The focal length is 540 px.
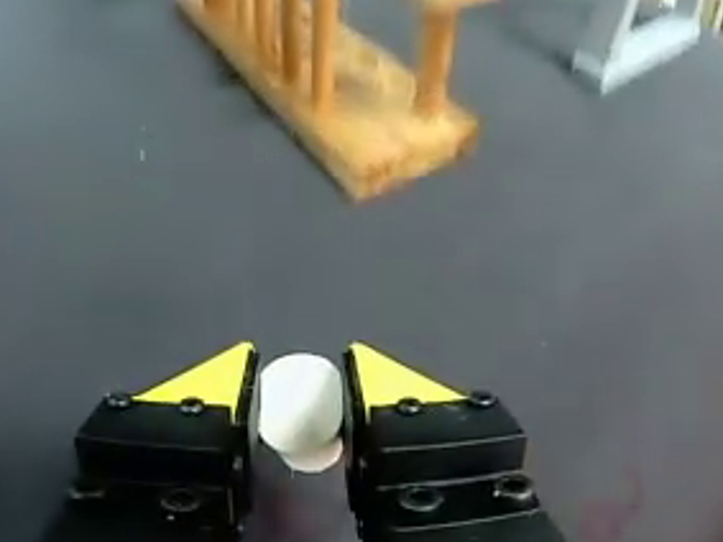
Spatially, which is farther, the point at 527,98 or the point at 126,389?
the point at 527,98

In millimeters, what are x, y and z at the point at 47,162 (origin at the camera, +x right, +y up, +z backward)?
(-152, 47, -226)

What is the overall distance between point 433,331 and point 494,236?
5.2cm

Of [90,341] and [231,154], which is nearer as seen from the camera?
[90,341]

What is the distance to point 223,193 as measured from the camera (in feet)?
0.72

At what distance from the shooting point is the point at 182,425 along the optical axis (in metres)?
0.09

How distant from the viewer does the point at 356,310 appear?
0.19 meters

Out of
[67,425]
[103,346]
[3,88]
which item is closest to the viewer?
[67,425]

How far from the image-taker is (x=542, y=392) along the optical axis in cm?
16.7

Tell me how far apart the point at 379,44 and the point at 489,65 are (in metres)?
0.07

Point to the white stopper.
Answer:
(300, 412)

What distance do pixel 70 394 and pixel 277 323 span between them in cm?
7.4

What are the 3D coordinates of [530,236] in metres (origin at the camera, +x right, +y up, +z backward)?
(0.068, 0.012, -0.211)

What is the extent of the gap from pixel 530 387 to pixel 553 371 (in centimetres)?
1.1

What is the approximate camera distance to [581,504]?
142 mm

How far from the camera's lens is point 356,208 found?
21.8 cm

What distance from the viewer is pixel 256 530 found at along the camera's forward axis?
136mm

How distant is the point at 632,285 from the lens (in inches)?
7.72
